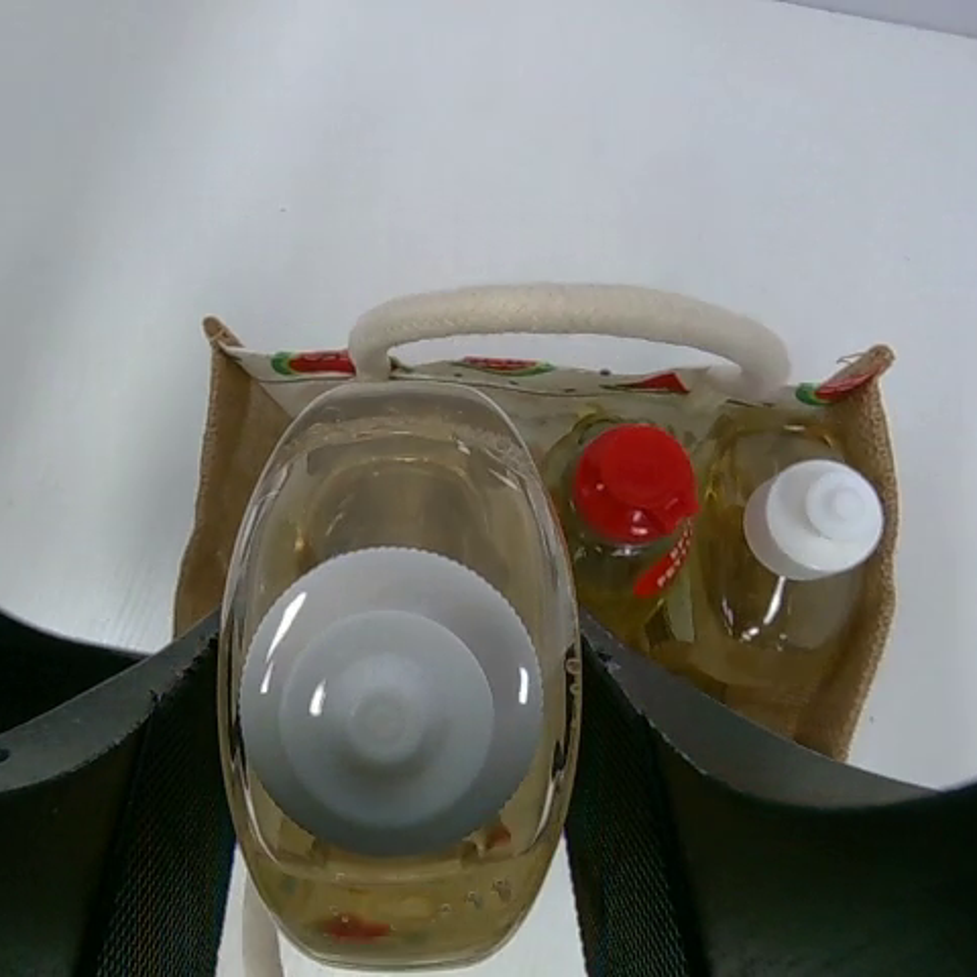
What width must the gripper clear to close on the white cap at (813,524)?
Just about 33 millimetres.
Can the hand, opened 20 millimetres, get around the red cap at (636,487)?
no
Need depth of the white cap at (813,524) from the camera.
The white cap at (813,524) sits about 204 millimetres away.
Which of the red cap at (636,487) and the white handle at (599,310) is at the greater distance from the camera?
Probably the red cap.
